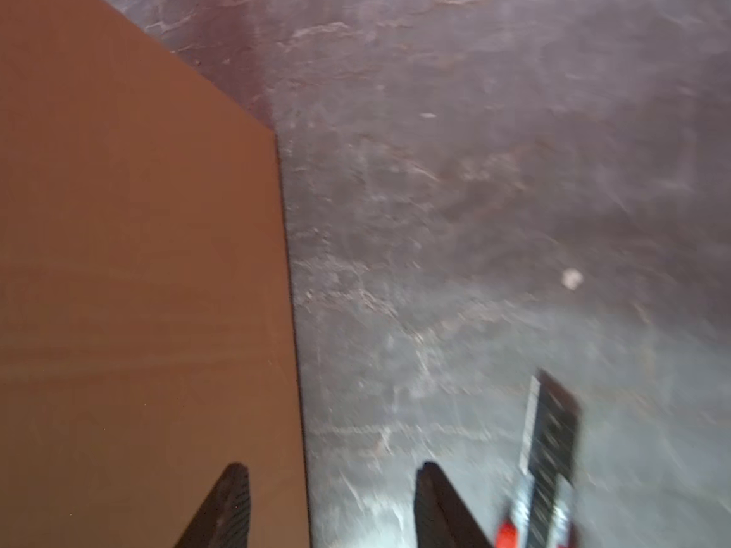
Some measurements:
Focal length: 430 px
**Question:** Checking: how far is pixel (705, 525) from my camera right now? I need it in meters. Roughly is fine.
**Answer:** Roughly 0.17 m from the viewpoint.

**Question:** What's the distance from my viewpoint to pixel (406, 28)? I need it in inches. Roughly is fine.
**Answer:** The camera is 9 in from pixel (406, 28).

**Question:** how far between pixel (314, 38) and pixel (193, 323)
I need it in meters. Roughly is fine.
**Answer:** It's about 0.18 m.

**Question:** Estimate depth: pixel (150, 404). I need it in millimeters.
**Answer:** 134 mm or so.

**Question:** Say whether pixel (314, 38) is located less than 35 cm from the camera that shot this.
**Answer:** Yes.

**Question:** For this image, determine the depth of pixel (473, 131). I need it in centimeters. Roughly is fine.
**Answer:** Somewhere near 21 cm.

